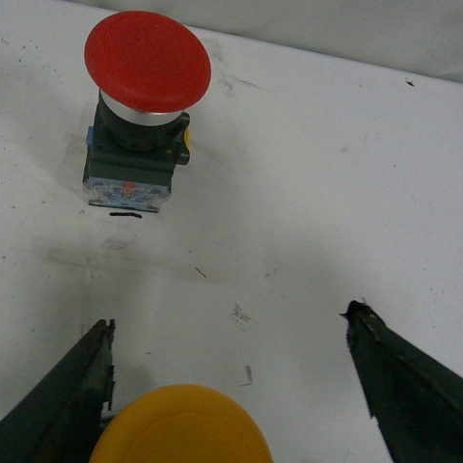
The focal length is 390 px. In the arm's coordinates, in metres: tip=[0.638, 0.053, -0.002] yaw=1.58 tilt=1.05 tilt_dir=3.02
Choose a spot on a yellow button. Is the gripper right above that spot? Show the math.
Yellow button: at (181, 424)
Spot straight below the gripper: (167, 364)
Gap right in the picture ≈ -0.011 m (measured in the arm's xy plane; from this camera angle, the point appears right of the landing spot)
Gap up in the picture ≈ -0.026 m
Picture right, in the arm's axes = (cos(yaw), sin(yaw)) = (cos(1.58), sin(1.58)) = (-0.009, 1.000)
Picture up, in the arm's axes = (-sin(yaw), cos(yaw)) = (-1.000, -0.009)
Move = gap right × picture right + gap up × picture up = -0.011 × (-0.009, 1.000) + (-0.026) × (-1.000, -0.009) = (0.026, -0.011) m
New position = tip + move = (0.638, 0.053) + (0.026, -0.011) = (0.664, 0.042) m
Length of the move = √(0.026² + (-0.011)²) = 0.028 m
Lined up (within 0.02 m)? 0.028 ≥ 0.02, so no
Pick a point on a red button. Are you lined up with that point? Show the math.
Red button: at (147, 61)
Spot straight below the gripper: (167, 364)
Gap right in the picture ≈ -0.024 m
Gap up in the picture ≈ 0.070 m
Picture right, in the arm's axes = (cos(yaw), sin(yaw)) = (cos(1.58), sin(1.58)) = (-0.009, 1.000)
Picture up, in the arm's axes = (-sin(yaw), cos(yaw)) = (-1.000, -0.009)
Move = gap right × picture right + gap up × picture up = -0.024 × (-0.009, 1.000) + 0.070 × (-1.000, -0.009) = (-0.070, -0.025) m
New position = tip + move = (0.638, 0.053) + (-0.070, -0.025) = (0.568, 0.028) m
Length of the move = √((-0.070)² + (-0.025)²) = 0.074 m
Lined up (within 0.02 m)? 0.074 ≥ 0.02, so no
